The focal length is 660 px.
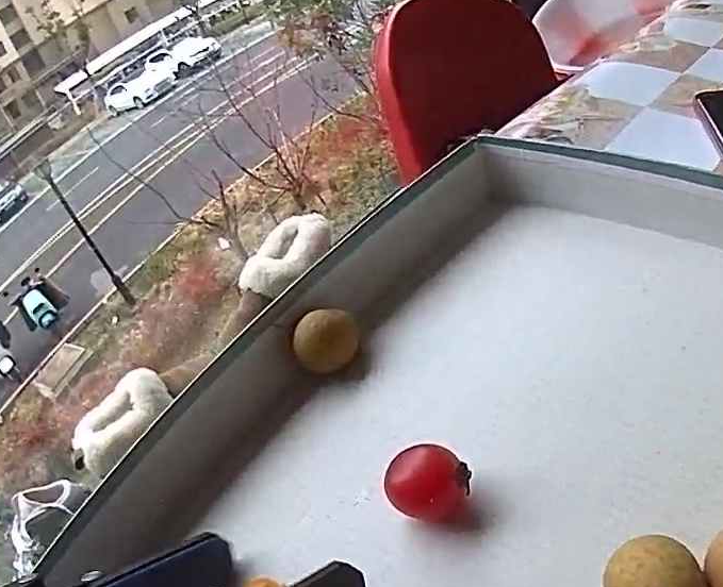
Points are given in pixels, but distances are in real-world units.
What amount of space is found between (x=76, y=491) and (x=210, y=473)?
630 millimetres

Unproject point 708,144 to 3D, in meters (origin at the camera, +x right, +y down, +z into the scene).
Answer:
(0.181, -0.093, 0.320)

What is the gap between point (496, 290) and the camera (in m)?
0.266

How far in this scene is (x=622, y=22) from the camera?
1230 millimetres

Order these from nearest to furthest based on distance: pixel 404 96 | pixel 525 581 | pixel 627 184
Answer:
pixel 525 581 < pixel 627 184 < pixel 404 96

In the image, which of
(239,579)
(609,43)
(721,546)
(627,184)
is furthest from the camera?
(609,43)

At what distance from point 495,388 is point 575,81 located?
290mm

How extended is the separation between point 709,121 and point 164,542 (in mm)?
342

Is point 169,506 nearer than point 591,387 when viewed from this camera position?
No

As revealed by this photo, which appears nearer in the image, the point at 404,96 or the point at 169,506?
the point at 169,506

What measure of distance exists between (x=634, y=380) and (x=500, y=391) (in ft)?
0.151

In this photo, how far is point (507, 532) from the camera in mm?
176

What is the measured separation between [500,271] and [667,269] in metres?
0.070

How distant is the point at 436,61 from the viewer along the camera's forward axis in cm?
92.0

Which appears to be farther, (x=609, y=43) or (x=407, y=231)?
(x=609, y=43)

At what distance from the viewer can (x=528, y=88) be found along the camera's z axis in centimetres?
100.2

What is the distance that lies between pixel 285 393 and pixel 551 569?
0.442 feet

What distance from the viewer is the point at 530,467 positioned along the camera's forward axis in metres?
0.192

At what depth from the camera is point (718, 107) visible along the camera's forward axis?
1.096 ft

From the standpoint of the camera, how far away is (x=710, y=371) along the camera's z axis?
7.72 inches

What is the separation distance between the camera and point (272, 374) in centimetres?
25.9

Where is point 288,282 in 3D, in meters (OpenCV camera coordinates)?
(-0.103, -0.018, 0.922)

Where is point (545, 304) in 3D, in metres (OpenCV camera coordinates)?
(0.071, 0.003, 0.250)
